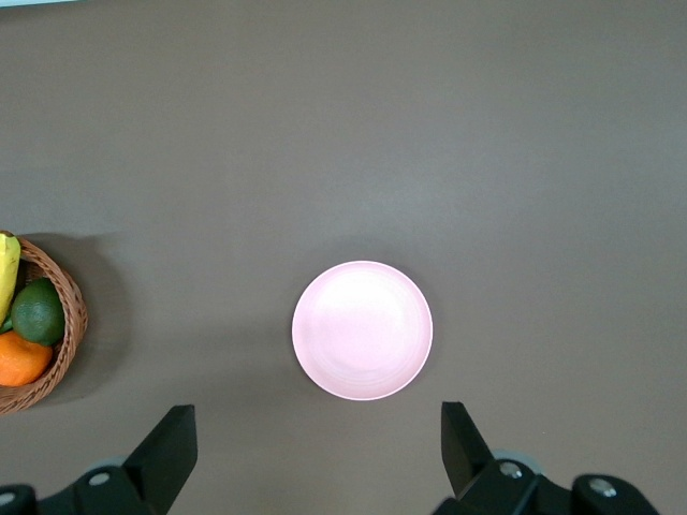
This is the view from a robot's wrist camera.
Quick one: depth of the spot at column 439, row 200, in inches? About 23.7 in.
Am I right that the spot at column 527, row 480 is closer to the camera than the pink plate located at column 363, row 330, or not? yes
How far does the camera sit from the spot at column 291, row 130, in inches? I'd estimate 23.6 in.
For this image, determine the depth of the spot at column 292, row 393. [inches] I'd estimate 23.8 in.
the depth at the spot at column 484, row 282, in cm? About 60.3 cm.
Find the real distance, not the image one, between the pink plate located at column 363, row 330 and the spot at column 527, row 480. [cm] Around 50.1 cm, point to point.
